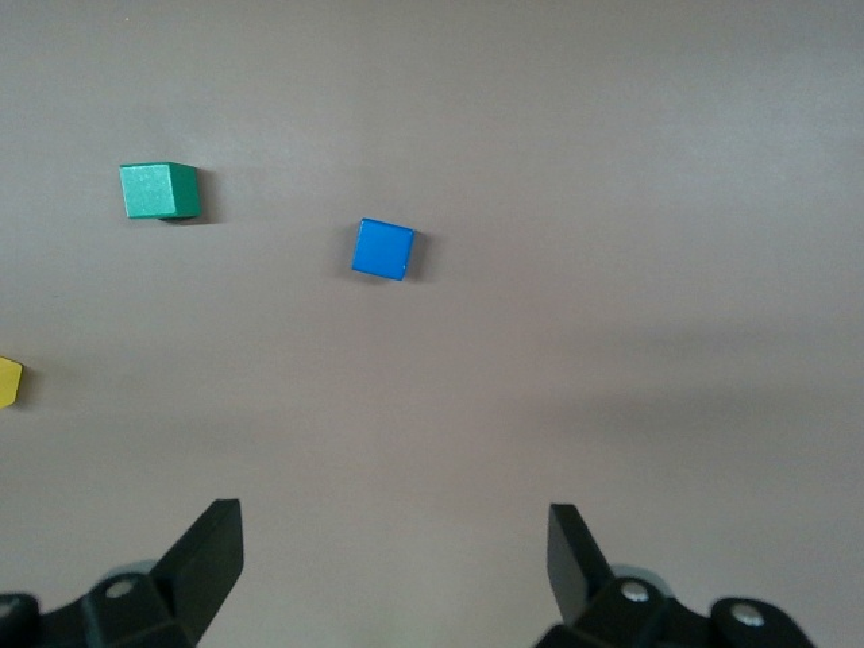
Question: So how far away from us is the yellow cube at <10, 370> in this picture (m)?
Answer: about 0.556 m

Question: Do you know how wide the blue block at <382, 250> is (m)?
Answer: about 0.048 m

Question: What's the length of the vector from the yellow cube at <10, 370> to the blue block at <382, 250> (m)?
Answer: about 0.436 m

